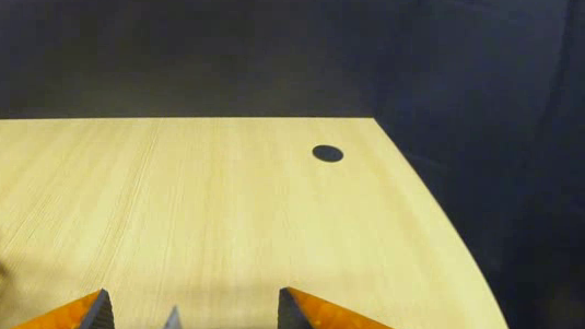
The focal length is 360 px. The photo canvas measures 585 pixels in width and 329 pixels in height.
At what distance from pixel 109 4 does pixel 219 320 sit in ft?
1.864

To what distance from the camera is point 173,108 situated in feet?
2.196

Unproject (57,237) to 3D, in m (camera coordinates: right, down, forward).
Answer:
(-0.294, 0.115, 0.373)

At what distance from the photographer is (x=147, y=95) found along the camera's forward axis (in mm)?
637

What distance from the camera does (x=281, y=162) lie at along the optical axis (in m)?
0.584

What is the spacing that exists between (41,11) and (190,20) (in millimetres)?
283

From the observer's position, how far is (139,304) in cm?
31.9

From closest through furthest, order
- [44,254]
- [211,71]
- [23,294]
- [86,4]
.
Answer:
[23,294]
[44,254]
[86,4]
[211,71]

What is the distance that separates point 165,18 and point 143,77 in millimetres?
144

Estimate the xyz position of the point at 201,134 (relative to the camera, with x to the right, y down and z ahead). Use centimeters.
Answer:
(-16.7, -6.2, 63.6)

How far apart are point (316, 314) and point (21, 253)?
40.3cm

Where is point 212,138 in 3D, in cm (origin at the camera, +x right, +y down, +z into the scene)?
(-14.5, -5.4, 63.1)

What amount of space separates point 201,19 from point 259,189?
339 mm

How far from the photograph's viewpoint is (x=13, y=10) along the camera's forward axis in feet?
1.425

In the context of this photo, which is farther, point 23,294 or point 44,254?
point 44,254

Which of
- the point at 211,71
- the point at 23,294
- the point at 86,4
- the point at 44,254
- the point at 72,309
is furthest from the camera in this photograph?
the point at 211,71

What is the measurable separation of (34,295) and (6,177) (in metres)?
0.299

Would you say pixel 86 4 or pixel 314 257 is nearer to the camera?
pixel 314 257

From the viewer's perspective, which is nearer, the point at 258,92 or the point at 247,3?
the point at 247,3

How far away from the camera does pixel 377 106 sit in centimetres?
73.9

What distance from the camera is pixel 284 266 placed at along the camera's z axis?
1.308ft

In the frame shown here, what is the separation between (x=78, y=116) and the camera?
64.3 centimetres

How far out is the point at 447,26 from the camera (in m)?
0.614
